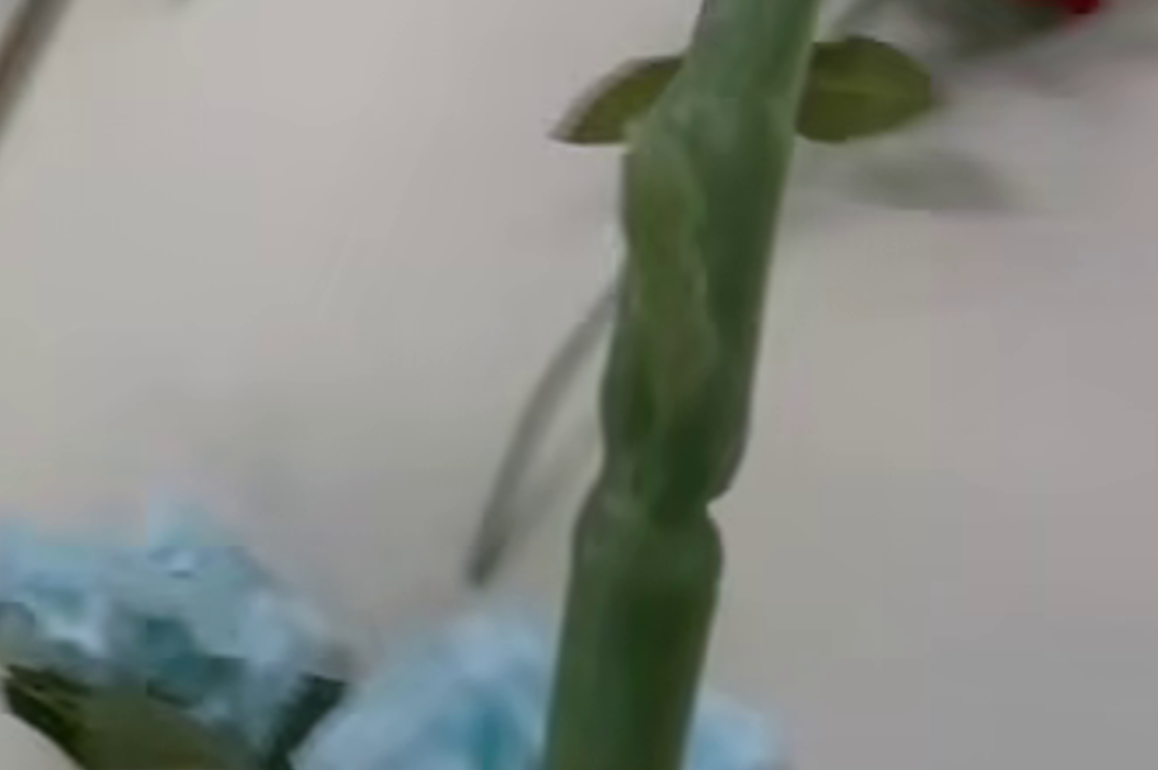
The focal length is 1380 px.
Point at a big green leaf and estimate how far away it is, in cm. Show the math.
Position in the image: (855, 85)
Edge pixels: (865, 36), (865, 134)
Size in pixels = 134 - 36 = 98 px
Physical size ≈ 2.9 cm
Depth = focal length * physical size / size in pixels = 1380 * 2.9 / 98 = 40.8 cm
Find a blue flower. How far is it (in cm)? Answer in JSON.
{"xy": [183, 607], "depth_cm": 46.1}
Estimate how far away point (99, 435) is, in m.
0.641
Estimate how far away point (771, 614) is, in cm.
39.4
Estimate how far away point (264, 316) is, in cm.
59.4
